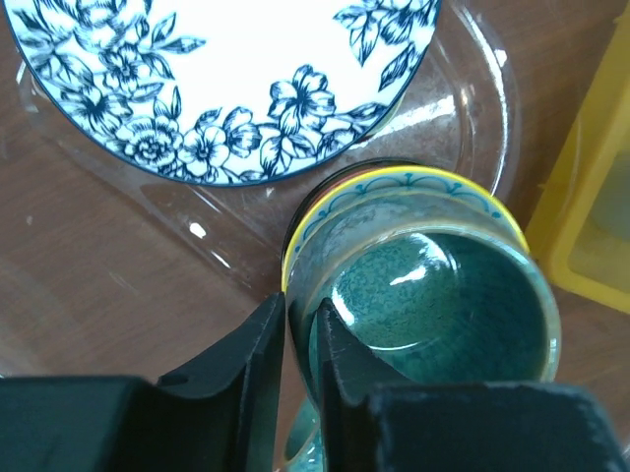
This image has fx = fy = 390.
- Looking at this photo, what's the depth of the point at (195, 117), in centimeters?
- 20.5 cm
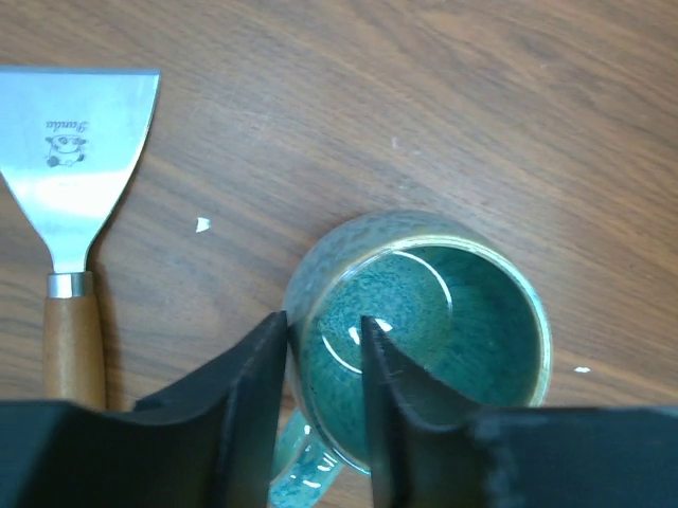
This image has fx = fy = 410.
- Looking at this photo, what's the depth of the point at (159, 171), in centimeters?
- 20.8 cm
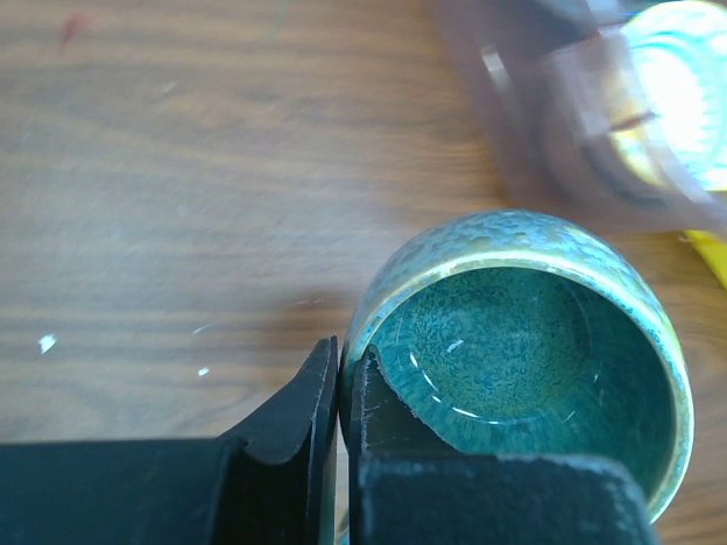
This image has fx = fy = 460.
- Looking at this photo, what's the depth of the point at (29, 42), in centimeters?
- 27.2 cm
